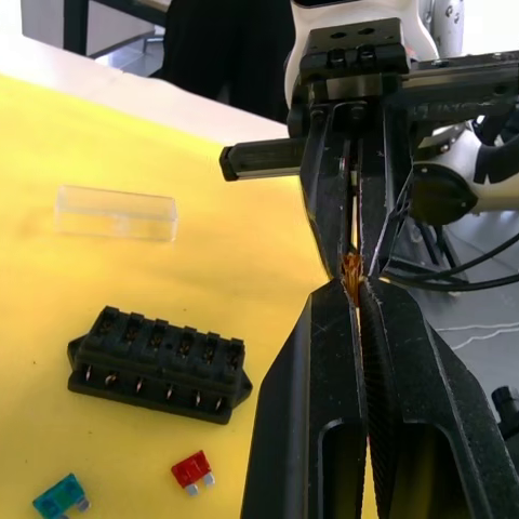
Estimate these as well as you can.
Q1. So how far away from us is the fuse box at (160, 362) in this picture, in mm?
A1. Maybe 233 mm.

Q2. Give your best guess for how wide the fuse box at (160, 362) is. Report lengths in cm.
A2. About 4.7 cm, judging by the image.

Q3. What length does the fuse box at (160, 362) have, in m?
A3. Maybe 0.109 m.

